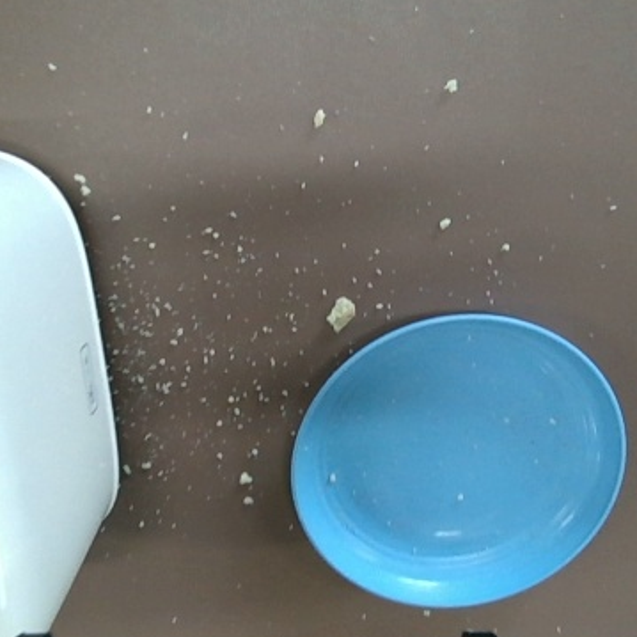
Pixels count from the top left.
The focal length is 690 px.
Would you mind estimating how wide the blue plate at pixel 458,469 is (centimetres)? 20 centimetres
